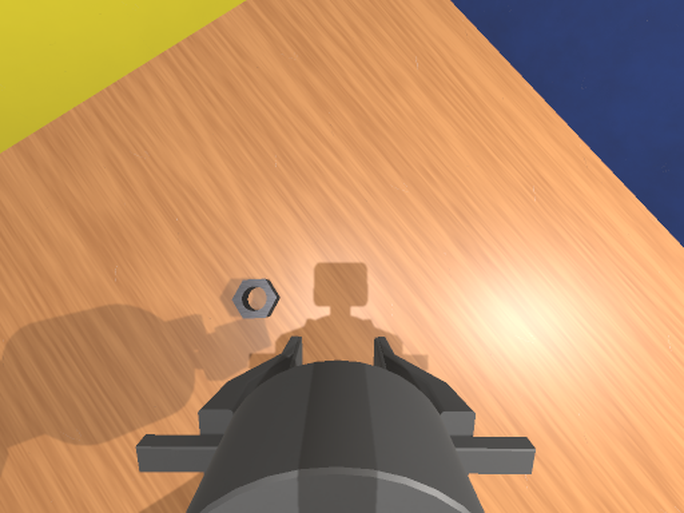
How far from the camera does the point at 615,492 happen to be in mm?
242

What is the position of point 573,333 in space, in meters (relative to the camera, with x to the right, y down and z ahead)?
(0.205, 0.068, 0.260)

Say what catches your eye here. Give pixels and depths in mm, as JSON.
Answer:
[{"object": "nut", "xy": [243, 298], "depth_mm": 248}]

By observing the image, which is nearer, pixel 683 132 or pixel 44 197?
pixel 44 197

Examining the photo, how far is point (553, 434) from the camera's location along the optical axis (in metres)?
0.25

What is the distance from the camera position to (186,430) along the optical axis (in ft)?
0.80

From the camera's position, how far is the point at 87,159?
27.6 centimetres

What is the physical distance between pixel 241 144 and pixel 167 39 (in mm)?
433

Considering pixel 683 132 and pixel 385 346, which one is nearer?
pixel 385 346

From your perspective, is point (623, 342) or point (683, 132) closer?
point (623, 342)

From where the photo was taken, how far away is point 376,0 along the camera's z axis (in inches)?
12.11

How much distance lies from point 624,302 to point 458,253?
0.15 metres

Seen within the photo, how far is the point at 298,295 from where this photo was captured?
10.27 inches

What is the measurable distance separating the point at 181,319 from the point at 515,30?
0.59 metres

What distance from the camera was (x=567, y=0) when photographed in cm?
37.0

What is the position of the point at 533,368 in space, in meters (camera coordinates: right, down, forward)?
(0.167, 0.097, 0.255)

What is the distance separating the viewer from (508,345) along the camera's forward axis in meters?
0.26

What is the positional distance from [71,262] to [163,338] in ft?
0.36
